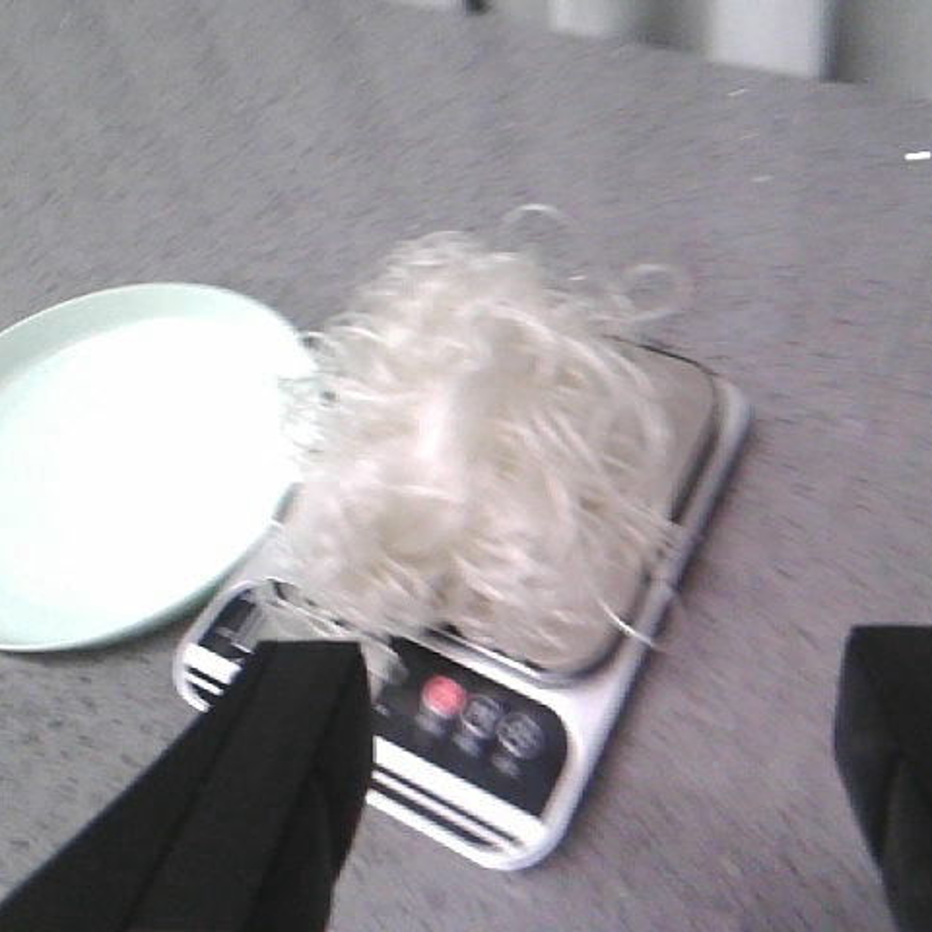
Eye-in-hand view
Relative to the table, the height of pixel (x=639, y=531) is 3.6 centimetres.
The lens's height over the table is 32.9 centimetres.
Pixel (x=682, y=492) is 3.1 centimetres above the table.
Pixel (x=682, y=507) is 2.3 centimetres above the table.
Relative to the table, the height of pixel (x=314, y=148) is 0.0 centimetres.
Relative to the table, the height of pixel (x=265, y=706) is 23.9 centimetres.
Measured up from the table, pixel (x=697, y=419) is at 3.7 centimetres.
